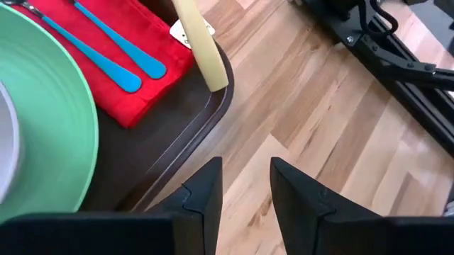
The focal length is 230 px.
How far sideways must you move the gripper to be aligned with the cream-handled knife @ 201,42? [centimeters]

About 3.0 cm left.

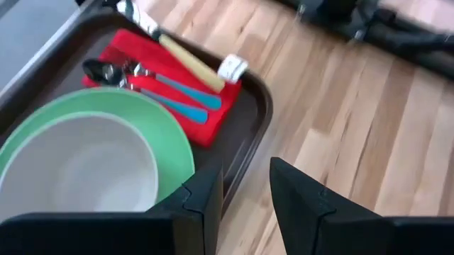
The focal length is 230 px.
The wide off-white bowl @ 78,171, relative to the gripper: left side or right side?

I'm going with left.

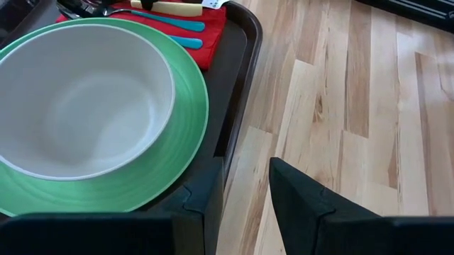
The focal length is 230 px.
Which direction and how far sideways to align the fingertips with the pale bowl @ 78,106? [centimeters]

Something like 18.9 cm left.

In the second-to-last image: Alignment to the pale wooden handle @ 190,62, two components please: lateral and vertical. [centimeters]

You'd go 7.2 cm left and 3.2 cm up.

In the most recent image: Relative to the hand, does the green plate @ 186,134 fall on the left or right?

Left, I think.

